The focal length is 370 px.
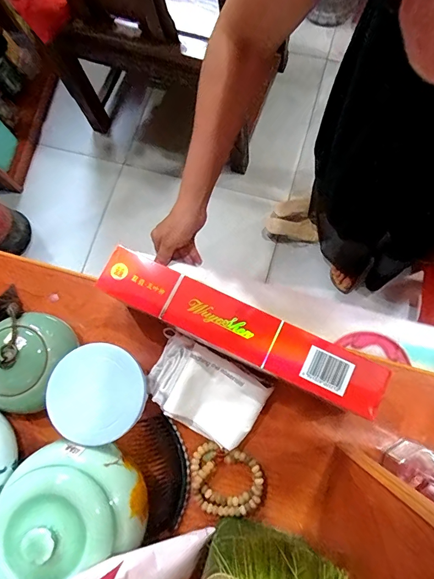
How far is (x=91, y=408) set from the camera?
0.358 metres

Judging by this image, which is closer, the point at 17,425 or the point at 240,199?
the point at 17,425

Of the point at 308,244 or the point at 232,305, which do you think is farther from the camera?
the point at 308,244

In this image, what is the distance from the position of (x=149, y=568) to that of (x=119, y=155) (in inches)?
47.52

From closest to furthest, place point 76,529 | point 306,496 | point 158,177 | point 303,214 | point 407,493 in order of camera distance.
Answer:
point 407,493 → point 76,529 → point 306,496 → point 303,214 → point 158,177

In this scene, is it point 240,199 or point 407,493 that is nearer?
point 407,493

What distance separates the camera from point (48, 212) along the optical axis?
48.75 inches

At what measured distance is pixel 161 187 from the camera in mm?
1269

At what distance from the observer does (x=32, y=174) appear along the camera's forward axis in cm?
126.5

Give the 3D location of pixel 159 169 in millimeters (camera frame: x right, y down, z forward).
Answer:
(-195, -410, 1274)

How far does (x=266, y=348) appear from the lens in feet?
1.105

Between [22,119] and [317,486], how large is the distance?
52.93 inches

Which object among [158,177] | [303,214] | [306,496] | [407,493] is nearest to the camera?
[407,493]

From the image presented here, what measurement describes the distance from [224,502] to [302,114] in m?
1.185

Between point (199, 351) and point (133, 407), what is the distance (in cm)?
8.5

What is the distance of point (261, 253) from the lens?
118.3cm

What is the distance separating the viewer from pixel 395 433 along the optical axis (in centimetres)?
39.5

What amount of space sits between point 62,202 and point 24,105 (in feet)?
1.052

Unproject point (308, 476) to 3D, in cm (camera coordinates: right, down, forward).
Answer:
(9.7, 19.7, 38.7)

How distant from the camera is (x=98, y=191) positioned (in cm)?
128.5

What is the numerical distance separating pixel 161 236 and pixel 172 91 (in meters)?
0.954

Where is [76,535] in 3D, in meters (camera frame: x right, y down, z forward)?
(-0.115, 0.203, 0.310)

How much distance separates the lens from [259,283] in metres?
1.151
